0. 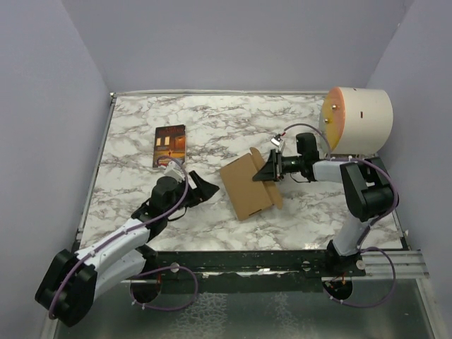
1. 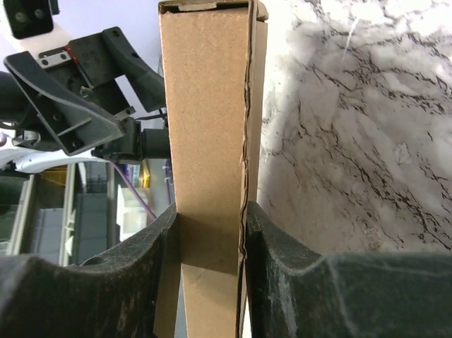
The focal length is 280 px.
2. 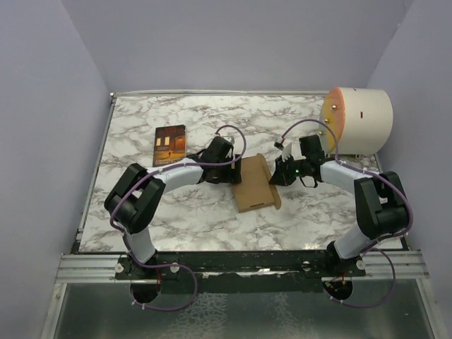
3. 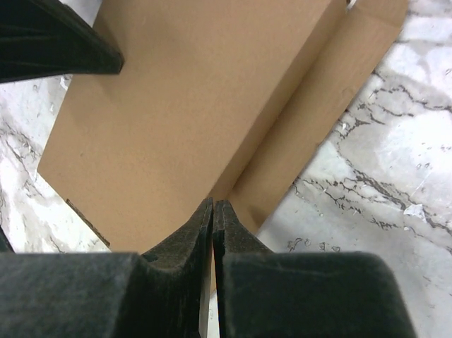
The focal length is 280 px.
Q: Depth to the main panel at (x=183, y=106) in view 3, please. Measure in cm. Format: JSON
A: {"answer_cm": 15.3}
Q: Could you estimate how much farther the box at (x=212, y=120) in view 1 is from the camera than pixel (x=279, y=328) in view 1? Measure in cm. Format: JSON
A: {"answer_cm": 3.3}
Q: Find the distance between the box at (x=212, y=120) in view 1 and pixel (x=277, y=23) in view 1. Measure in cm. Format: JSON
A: {"answer_cm": 18.6}
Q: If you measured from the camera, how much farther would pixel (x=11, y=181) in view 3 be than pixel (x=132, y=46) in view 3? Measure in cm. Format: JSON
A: {"answer_cm": 11.7}
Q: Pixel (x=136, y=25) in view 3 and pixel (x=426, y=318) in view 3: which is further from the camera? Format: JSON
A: {"answer": "pixel (x=136, y=25) in view 3"}
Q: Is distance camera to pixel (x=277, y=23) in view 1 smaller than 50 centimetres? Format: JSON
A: {"answer": true}
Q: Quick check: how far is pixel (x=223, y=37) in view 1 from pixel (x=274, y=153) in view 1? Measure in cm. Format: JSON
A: {"answer_cm": 17.2}
